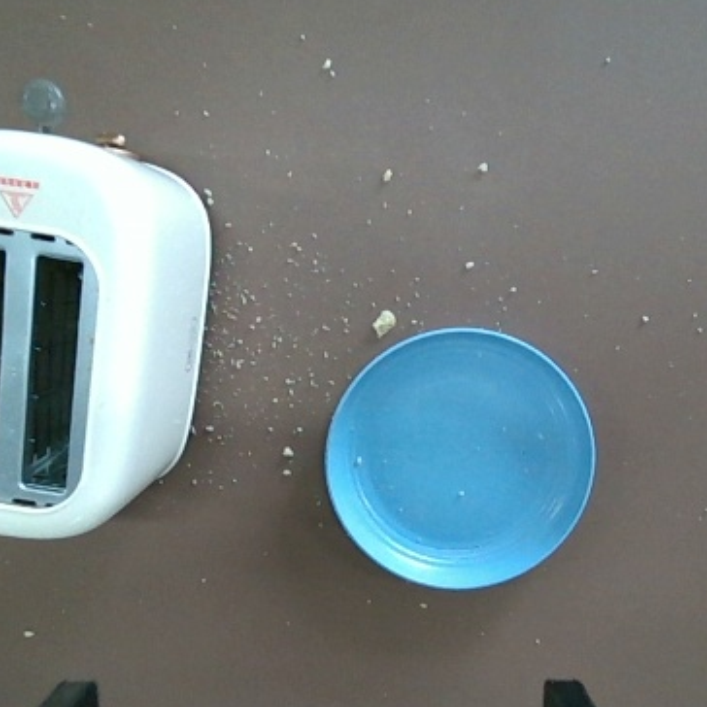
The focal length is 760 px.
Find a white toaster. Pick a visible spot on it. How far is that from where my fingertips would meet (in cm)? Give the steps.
Where the fingertips would meet: pixel (324, 696), depth ≈ 16.4 cm
White toaster: pixel (57, 253), depth ≈ 39.1 cm
Ahead = object depth - fingertip depth = 39.1 - 16.4 = 22.7 cm
Right of the fingertips ≈ -15.4 cm
Down from the fingertips ≈ -14.5 cm
Distance = sqrt(ahead^2 + right^2 + down^2) = sqrt(22.7^2 + (-15.4)^2 + (-14.5)^2) = 31.0 cm
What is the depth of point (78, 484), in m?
0.410
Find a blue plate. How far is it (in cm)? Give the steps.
Position in the image: (463, 434)
Edges: (327, 458), (595, 458)
Span in pixels = 595 - 327 = 268 px
True span ≈ 19.7 cm
Distance = focal length * true span / span in pixels = 760 * 19.7 / 268 = 55.9 cm
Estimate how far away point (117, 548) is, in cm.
59.0
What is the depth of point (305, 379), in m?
0.565
